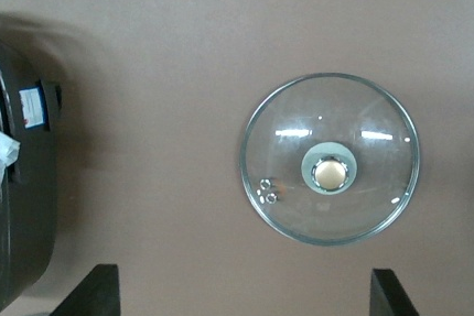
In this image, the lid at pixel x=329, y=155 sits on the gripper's right.
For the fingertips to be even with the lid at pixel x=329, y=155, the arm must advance 37.7 centimeters.
